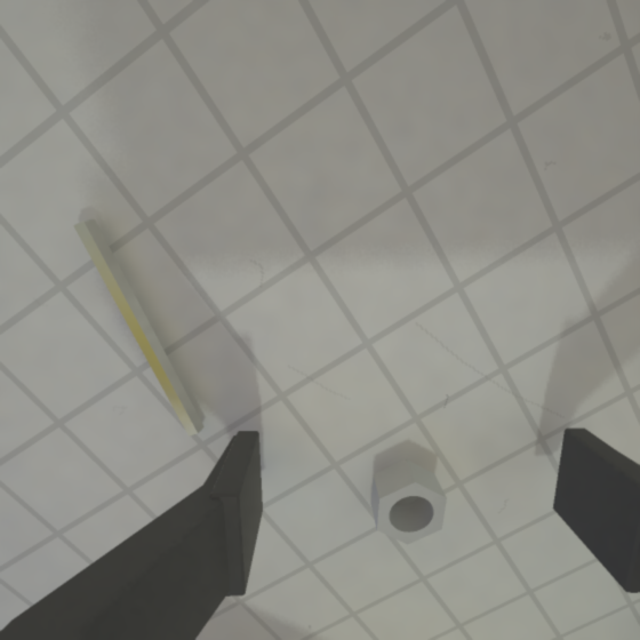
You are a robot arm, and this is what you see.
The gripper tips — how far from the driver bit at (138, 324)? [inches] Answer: 3.2in
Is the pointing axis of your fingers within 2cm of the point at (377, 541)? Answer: no
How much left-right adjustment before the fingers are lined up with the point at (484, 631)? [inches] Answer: 1.4in to the right
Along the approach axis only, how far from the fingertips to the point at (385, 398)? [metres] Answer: 0.008m
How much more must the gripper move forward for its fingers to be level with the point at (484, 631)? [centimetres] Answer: 1.7cm
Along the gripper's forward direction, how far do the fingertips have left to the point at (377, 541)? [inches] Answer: 0.5in
